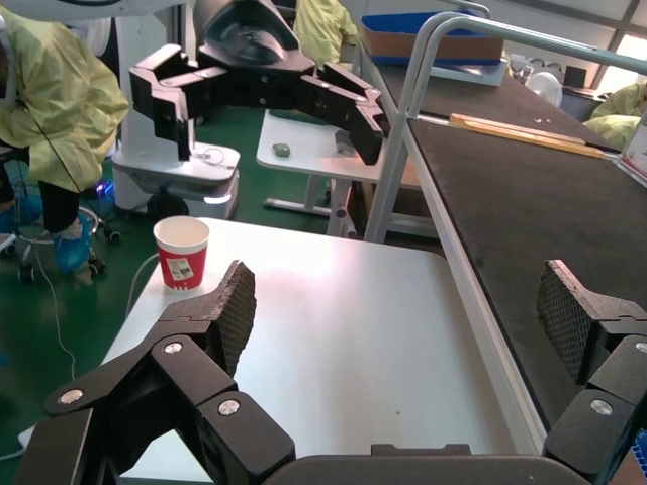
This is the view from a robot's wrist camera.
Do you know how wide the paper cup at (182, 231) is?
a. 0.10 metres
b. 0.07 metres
b

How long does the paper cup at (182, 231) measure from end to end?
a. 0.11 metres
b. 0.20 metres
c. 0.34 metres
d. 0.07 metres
a

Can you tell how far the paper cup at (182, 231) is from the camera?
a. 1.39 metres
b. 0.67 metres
b

